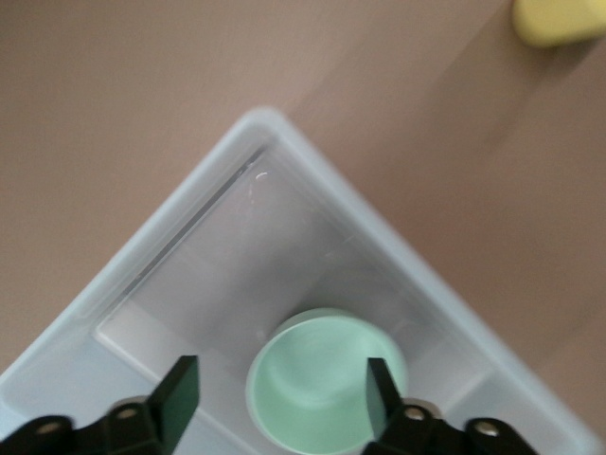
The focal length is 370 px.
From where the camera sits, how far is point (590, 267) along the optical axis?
33.2 cm

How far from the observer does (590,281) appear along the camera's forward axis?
1.096ft

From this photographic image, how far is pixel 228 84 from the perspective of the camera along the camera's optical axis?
279 mm

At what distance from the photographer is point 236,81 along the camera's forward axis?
27.9 cm

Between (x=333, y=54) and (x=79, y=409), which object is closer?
(x=333, y=54)

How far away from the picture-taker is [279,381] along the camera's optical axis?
33.0 centimetres

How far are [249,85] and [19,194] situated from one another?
19.7 cm

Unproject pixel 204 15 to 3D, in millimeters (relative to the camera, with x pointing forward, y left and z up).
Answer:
(269, 74, 159)

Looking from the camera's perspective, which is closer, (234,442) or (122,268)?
(122,268)

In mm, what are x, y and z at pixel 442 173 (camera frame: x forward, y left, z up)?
(304, -114, 48)

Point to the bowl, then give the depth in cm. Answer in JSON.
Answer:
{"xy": [317, 379], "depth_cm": 33.2}

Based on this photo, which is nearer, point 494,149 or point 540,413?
point 494,149

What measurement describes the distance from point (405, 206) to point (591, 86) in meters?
0.18

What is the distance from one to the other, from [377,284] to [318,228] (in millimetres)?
72

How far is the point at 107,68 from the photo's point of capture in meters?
0.27

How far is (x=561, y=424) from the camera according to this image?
36.0 centimetres

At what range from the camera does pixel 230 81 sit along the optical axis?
27.8 centimetres

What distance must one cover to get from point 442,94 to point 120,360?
0.35 meters
